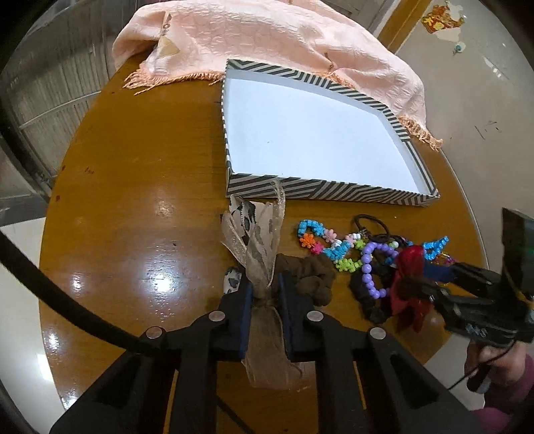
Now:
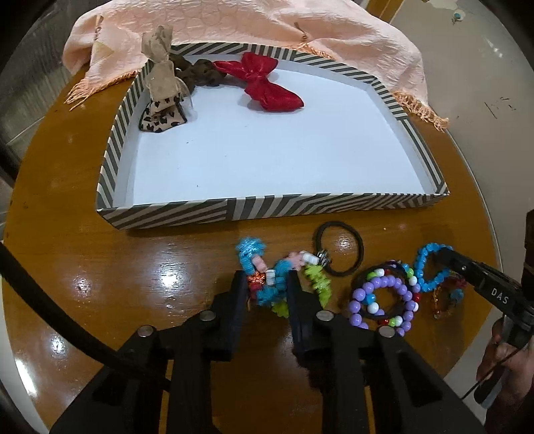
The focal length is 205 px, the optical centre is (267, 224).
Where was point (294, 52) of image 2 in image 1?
[330, 82]
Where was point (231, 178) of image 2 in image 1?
[302, 172]
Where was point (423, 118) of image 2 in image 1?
[421, 139]
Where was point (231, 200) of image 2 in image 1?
[323, 182]
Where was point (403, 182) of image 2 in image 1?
[406, 187]
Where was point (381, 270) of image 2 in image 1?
[396, 242]
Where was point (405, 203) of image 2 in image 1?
[408, 200]
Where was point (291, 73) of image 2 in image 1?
[325, 99]
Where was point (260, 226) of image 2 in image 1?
[323, 206]
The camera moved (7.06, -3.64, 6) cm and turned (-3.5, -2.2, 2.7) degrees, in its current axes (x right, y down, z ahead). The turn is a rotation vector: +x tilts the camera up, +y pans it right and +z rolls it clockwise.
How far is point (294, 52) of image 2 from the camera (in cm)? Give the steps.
Match in image 1: (330, 82)
Lens distortion: too large to triangulate
Depth by eye ≈ 20.2 cm
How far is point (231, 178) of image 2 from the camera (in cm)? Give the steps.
Match in image 1: (302, 172)
Lens distortion: small
Corrected for the turn = (302, 172) rotated by (3.5, 2.2, -2.7) degrees = (308, 156)
Shift in x = 308 − 231 = 77 px
Pixels from centre = 308 − 267 = 41 px
Depth = (focal length × move right − pixels from centre × move ahead) ÷ shift = (205 × 7.06 − 41 × 6) ÷ 77 = (1447.3 − 246) ÷ 77 = 1201.3 ÷ 77 = 15.6 cm
